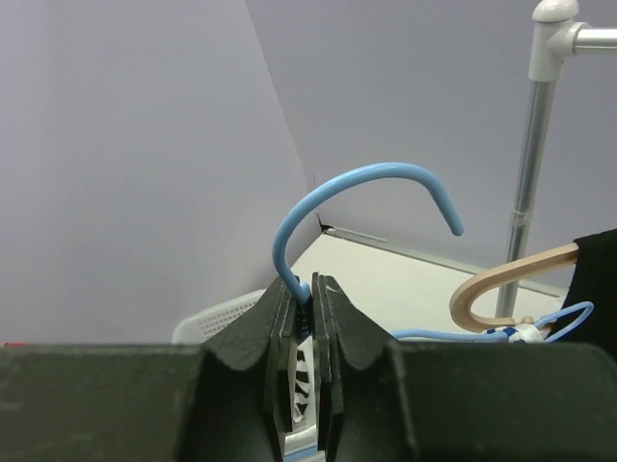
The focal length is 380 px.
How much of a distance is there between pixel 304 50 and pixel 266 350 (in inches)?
31.22

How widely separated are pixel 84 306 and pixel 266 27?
642mm

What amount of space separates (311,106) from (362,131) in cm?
13.1

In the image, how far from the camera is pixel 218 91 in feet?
2.514

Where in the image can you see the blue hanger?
(362, 175)

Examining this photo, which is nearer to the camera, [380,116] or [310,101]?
[380,116]

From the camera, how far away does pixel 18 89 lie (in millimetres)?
520

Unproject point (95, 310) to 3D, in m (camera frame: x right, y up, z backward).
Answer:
(-0.372, -0.143, -0.665)

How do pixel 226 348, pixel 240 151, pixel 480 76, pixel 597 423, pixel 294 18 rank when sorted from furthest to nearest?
pixel 240 151
pixel 294 18
pixel 480 76
pixel 226 348
pixel 597 423

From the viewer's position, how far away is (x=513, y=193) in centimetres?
69.7

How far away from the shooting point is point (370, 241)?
101.3 cm

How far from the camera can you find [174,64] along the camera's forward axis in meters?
0.681

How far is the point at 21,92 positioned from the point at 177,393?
65.8cm

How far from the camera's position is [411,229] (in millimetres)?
919

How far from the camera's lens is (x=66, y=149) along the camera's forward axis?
57.9 cm

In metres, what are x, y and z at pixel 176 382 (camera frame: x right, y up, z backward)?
(-0.011, -0.013, -0.031)

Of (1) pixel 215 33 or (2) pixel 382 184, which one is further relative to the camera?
(2) pixel 382 184

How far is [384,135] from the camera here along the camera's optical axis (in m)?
0.785
